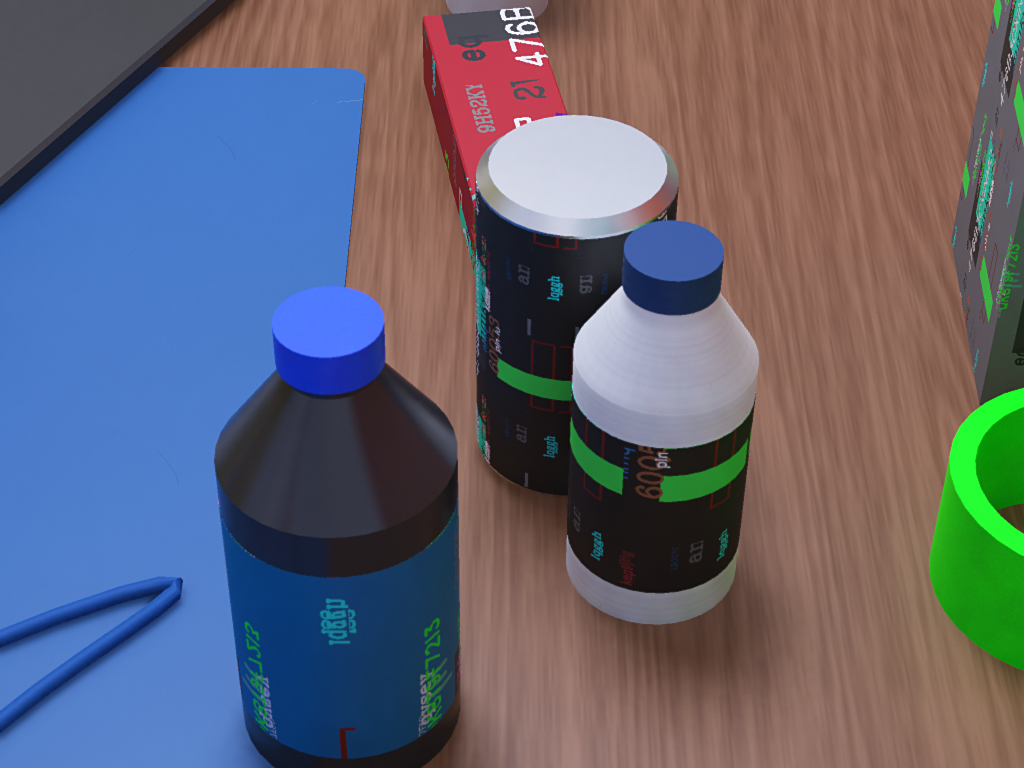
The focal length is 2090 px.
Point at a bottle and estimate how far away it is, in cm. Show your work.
Pixel: (342, 547)
Edges: (222, 528), (458, 526)
Size in the image = sqrt((458 - 222)^2 + (528 - 526)^2) = 236 px
Actual size: about 6.7 cm
Depth = focal length * actual size / size in the image = 2090 * 6.7 / 236 = 59.3 cm
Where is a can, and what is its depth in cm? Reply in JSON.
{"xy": [551, 275], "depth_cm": 66.5}
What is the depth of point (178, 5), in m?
0.956
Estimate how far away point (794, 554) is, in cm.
71.4
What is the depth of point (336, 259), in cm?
83.3
